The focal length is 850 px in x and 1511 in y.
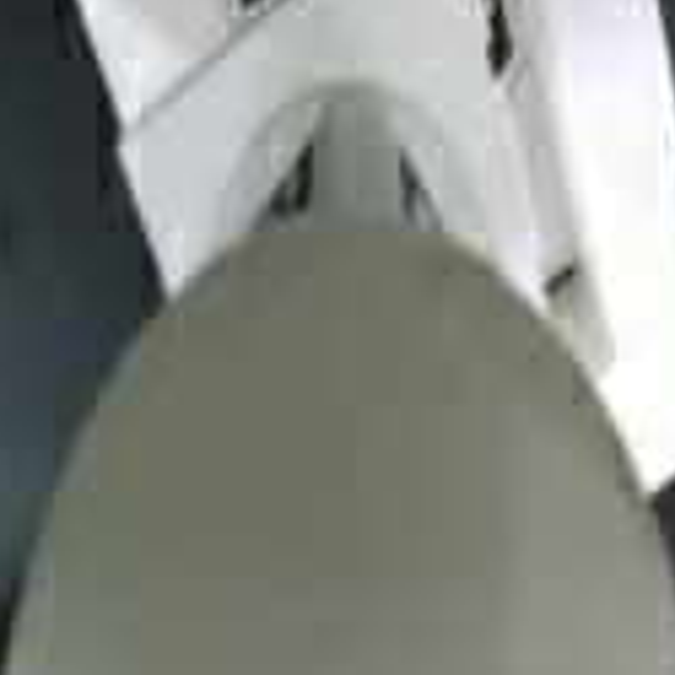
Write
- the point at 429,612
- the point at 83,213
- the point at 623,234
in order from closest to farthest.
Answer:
1. the point at 429,612
2. the point at 623,234
3. the point at 83,213

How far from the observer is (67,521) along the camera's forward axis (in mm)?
65

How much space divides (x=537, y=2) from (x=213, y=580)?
12.2 cm

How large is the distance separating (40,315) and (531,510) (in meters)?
0.165

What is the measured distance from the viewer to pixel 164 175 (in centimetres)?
13.2

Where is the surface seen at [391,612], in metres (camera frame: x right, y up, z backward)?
(0.004, -0.011, -0.062)

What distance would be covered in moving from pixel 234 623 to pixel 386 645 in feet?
0.036

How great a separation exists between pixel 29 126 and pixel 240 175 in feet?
0.280

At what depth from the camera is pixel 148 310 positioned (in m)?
0.205

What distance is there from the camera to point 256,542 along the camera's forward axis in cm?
6.3

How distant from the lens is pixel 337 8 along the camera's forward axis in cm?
12.8

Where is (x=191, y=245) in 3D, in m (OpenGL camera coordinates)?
(-0.023, 0.008, -0.135)

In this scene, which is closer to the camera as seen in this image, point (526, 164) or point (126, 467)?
point (126, 467)

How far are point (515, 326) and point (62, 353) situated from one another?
6.58 inches

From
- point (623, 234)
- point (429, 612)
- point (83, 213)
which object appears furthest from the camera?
point (83, 213)

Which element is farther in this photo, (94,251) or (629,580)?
(94,251)

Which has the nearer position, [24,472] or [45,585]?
[45,585]

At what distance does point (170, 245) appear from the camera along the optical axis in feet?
0.443

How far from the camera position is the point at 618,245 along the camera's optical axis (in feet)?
0.577

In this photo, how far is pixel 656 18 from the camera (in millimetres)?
164

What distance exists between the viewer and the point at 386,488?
0.063m

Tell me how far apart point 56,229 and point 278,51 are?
9.1cm

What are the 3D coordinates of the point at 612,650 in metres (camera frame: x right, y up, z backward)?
(0.020, -0.013, -0.065)
